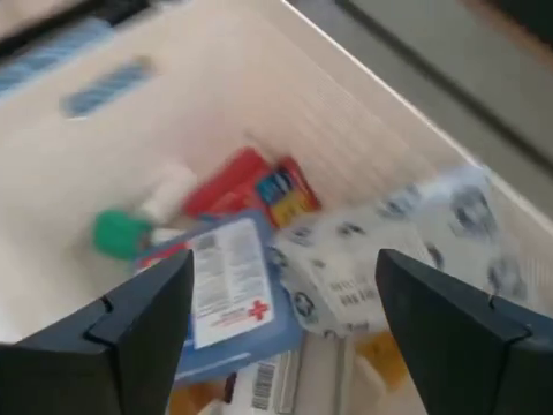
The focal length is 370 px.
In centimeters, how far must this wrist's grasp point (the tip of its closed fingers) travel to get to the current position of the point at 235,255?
23.0

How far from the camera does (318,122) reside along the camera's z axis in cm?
34.0

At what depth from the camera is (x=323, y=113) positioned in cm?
32.6

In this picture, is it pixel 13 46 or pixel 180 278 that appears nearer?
pixel 180 278

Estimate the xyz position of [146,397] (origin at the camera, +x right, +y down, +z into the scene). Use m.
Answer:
(-0.025, 0.036, 0.071)

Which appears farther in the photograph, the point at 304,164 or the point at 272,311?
the point at 304,164

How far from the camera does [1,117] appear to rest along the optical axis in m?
0.260

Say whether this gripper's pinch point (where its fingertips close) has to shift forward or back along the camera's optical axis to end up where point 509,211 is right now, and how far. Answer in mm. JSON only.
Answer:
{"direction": "forward", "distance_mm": 131}

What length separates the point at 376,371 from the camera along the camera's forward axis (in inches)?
14.80

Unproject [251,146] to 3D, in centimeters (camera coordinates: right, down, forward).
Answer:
(-3.1, -7.4, 46.1)

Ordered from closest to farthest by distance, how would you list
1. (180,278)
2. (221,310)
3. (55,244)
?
(180,278)
(221,310)
(55,244)

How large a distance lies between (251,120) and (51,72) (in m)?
0.219

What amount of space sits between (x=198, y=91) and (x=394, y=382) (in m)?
0.352

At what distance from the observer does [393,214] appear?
10.28 inches

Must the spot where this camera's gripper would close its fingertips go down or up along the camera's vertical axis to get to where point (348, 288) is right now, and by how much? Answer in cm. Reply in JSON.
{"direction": "down", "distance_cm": 4.4}

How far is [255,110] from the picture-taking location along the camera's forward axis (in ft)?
1.359

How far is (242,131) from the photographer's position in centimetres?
47.2

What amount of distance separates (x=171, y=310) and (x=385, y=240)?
0.210m

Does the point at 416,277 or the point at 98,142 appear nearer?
the point at 416,277

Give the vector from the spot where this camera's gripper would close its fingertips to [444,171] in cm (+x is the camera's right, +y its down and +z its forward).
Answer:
(11.0, -4.3, 15.4)

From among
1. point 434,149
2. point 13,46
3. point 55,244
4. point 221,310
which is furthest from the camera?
point 13,46

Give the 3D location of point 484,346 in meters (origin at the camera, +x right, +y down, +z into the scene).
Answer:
(0.036, 0.024, 0.067)

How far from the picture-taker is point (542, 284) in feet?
0.823

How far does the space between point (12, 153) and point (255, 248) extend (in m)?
0.211

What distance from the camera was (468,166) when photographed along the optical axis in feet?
0.798

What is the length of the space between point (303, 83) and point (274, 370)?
10.56 inches

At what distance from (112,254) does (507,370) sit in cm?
40.9
